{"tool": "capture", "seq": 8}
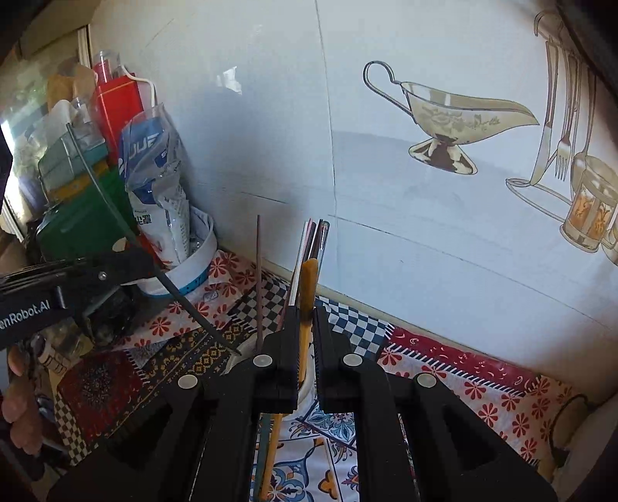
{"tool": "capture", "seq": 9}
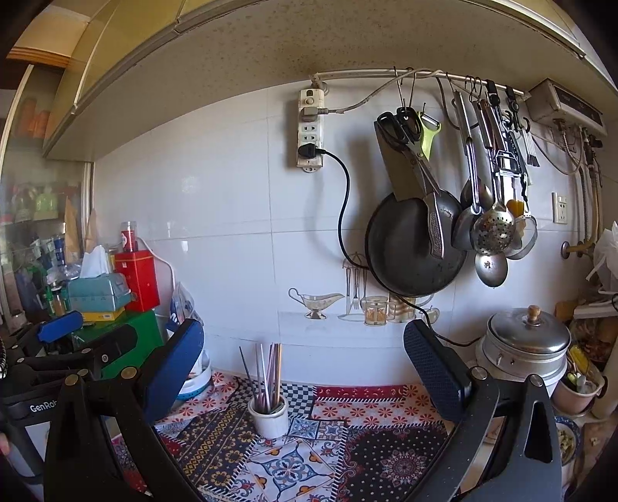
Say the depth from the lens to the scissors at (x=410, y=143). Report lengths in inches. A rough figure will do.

14 inches.

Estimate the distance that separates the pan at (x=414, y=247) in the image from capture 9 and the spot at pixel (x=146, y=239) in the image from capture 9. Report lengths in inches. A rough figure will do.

30 inches.

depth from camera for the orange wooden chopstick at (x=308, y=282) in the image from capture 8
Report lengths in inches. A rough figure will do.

4 inches.

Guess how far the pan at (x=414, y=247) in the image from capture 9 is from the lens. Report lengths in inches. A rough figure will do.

17 inches.

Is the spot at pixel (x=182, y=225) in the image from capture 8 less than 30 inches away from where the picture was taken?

Yes.

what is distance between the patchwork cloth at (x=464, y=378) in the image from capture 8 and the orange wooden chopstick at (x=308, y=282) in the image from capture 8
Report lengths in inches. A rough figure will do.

12 inches.

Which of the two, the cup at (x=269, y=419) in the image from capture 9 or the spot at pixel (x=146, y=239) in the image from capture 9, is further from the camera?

The spot at pixel (x=146, y=239) in the image from capture 9.

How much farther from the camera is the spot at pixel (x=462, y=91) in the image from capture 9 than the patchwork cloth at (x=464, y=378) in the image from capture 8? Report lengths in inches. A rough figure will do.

5 inches.

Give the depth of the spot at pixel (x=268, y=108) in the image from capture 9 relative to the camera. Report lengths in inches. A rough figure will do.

20 inches.

